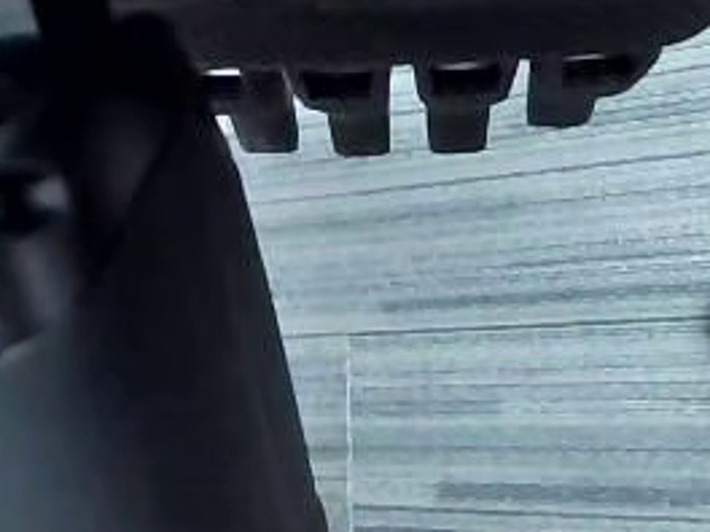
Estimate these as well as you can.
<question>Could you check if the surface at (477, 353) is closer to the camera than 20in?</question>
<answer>No</answer>
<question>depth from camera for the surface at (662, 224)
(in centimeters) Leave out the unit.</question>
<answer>58.1</answer>
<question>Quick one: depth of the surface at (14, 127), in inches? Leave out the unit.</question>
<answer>1.9</answer>
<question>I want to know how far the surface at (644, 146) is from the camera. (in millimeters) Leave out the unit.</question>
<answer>592</answer>
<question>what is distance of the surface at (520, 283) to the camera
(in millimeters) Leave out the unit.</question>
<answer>614</answer>
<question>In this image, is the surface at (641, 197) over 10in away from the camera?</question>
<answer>Yes</answer>
